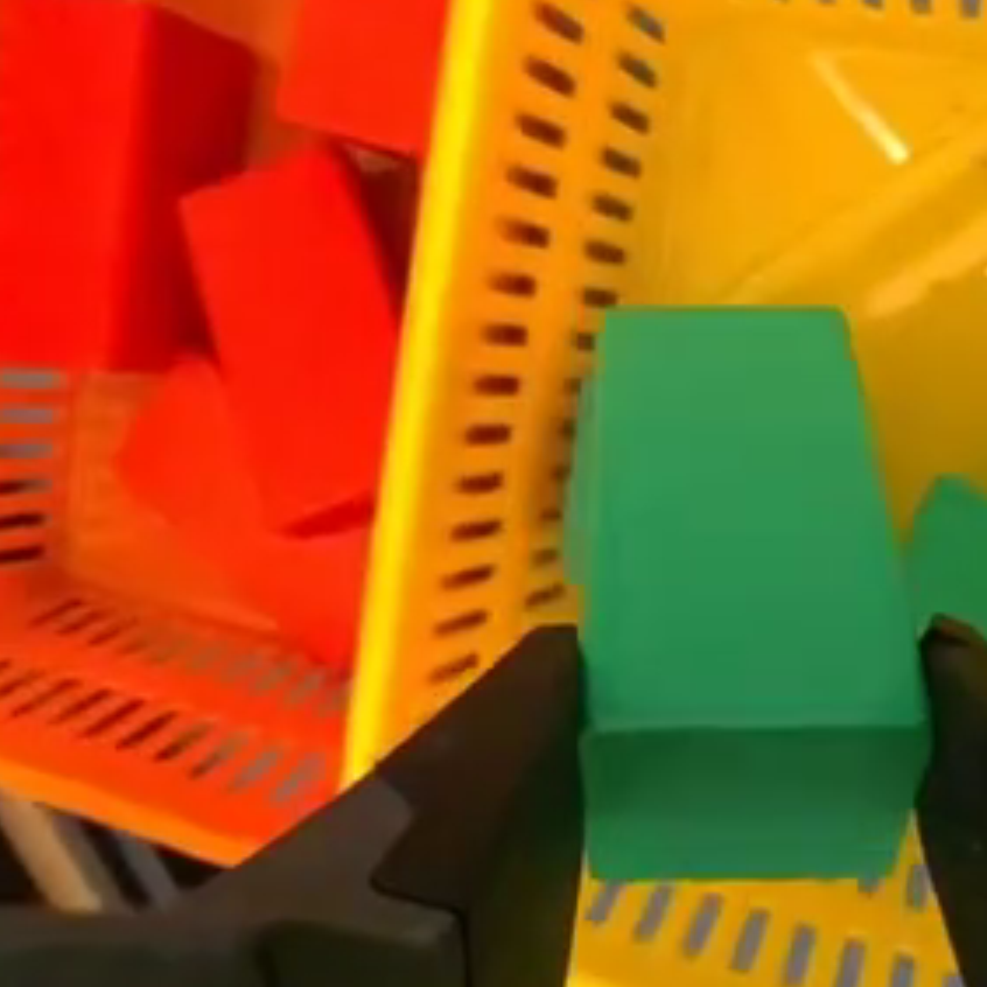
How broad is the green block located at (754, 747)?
1.1 inches
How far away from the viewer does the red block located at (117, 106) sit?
7.5 inches
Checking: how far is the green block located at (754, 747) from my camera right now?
3.7 inches
